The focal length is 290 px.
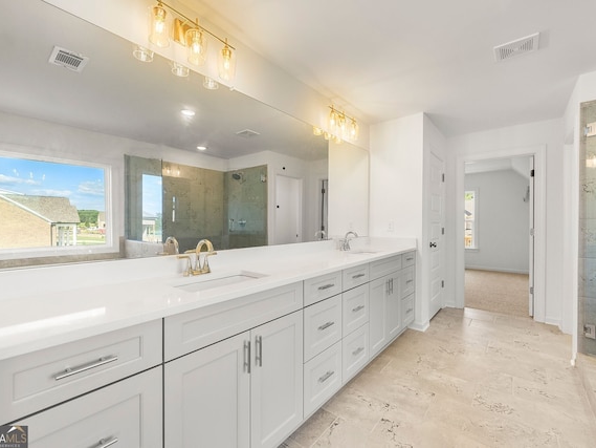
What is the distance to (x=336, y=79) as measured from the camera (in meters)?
2.38

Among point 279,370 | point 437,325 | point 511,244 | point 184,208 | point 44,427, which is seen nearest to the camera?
point 44,427

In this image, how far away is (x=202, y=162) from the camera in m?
1.85

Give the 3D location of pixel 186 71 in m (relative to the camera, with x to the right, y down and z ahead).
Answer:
(-0.62, -0.84, 1.61)

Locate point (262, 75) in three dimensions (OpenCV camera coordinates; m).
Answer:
(-0.25, -1.06, 2.06)

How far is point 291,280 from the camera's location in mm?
1499

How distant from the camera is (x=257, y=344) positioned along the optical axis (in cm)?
134

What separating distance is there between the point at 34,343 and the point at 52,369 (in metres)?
0.11

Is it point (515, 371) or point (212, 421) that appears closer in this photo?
point (212, 421)

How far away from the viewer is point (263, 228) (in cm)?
218

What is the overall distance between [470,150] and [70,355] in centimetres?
440

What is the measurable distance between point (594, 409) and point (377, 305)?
1416mm

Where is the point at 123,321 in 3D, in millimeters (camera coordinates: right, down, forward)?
(-544, 303, 897)

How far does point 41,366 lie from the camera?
2.55 feet

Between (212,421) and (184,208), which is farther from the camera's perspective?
(184,208)

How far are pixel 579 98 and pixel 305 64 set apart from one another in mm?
2253

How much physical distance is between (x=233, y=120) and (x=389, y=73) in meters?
1.30

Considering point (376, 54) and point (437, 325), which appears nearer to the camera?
point (376, 54)

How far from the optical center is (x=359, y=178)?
131 inches

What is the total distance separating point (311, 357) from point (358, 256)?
0.96 m

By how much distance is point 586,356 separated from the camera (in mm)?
2327

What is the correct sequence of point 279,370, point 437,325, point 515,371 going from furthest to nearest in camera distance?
1. point 437,325
2. point 515,371
3. point 279,370

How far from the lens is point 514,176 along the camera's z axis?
6.34 m
